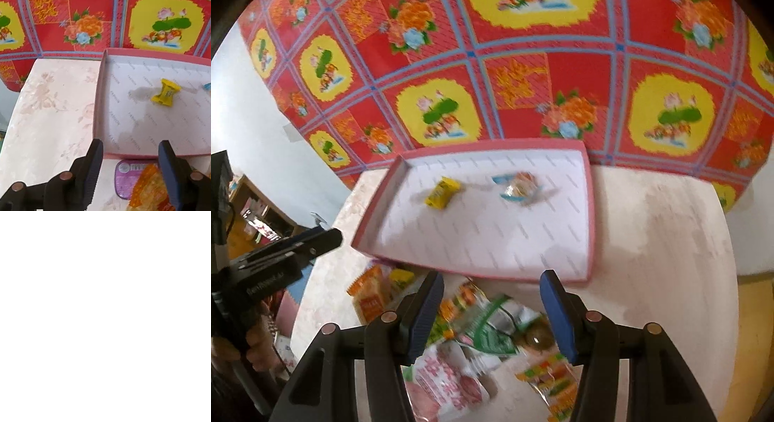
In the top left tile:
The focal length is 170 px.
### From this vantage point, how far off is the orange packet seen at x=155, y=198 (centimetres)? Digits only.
14.3

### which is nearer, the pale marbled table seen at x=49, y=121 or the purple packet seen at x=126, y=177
purple packet

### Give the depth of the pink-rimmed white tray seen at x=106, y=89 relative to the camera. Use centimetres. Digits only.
25.6

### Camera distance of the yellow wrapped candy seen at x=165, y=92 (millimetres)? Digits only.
234

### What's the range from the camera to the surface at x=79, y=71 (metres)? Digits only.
0.281

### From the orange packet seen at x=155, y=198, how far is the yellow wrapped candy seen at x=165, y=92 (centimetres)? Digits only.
15.1

